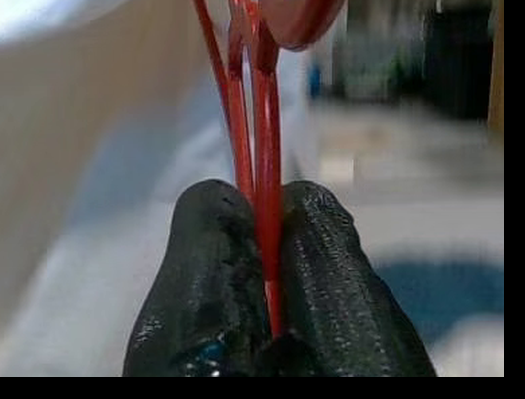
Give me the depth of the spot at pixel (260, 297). 6.7 centimetres
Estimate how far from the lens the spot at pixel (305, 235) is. 7.5 centimetres
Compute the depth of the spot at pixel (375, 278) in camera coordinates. 7.0 centimetres
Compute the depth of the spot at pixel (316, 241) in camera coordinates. 7.4 centimetres
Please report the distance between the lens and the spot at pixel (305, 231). 7.6 centimetres
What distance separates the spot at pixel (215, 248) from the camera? 7.1 centimetres
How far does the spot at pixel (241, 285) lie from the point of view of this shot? 6.6 centimetres
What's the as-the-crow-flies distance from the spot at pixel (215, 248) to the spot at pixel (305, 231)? 1.3 centimetres
